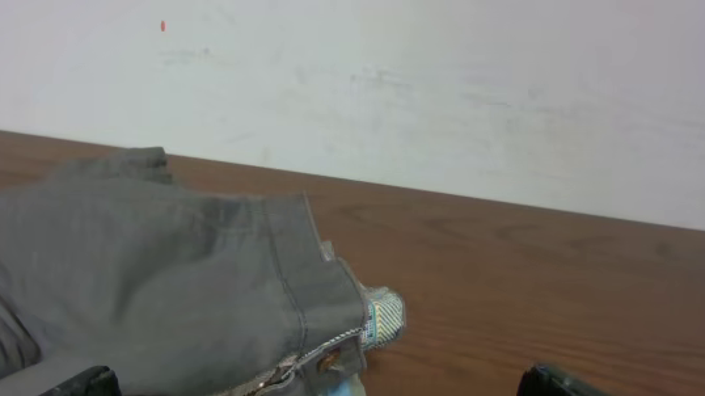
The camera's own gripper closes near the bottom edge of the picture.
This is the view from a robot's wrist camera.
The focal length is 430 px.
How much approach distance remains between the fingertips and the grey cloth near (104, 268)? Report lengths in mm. 168 mm
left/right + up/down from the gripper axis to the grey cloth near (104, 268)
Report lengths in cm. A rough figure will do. 14 cm to the left / 7 cm down
